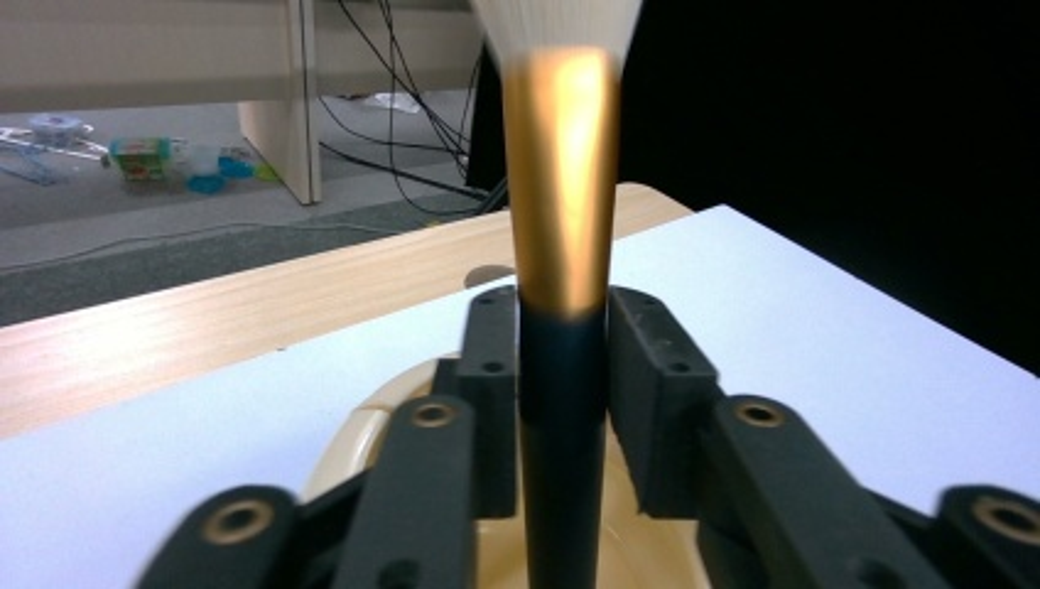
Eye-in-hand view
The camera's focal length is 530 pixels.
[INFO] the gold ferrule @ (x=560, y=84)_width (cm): 2
